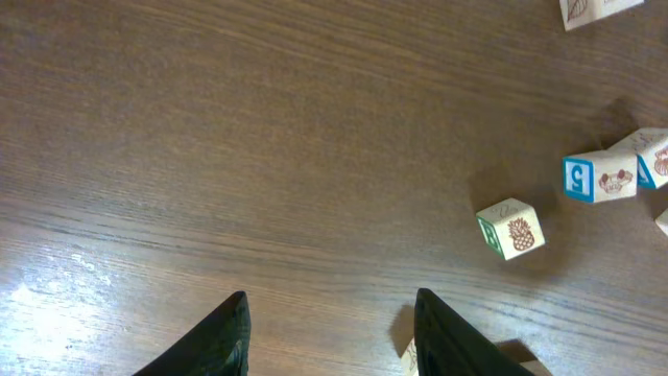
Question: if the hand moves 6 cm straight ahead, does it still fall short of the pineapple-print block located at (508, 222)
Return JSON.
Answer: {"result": true}

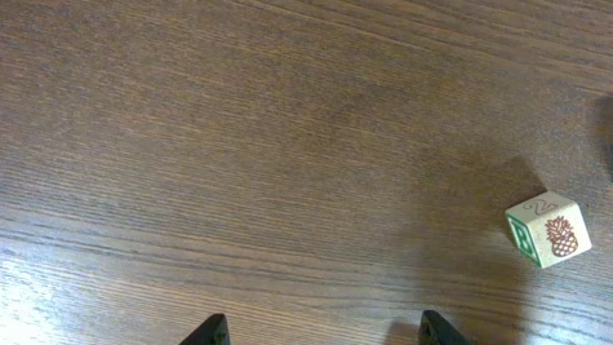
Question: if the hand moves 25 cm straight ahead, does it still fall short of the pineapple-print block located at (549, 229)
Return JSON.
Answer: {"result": false}

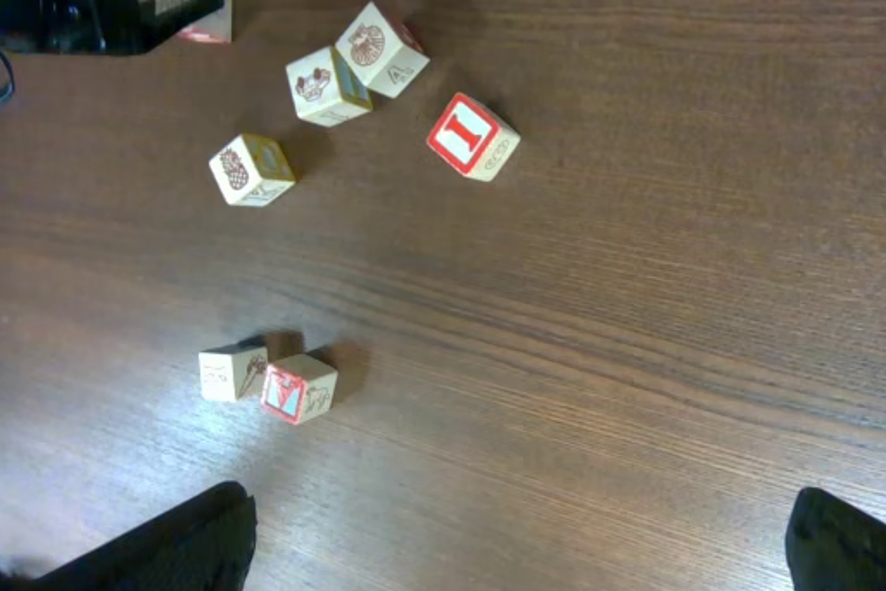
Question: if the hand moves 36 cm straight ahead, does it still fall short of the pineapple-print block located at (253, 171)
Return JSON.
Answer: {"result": false}

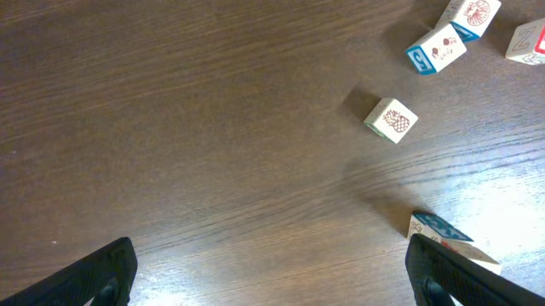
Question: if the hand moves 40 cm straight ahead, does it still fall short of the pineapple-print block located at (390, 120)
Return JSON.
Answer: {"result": false}

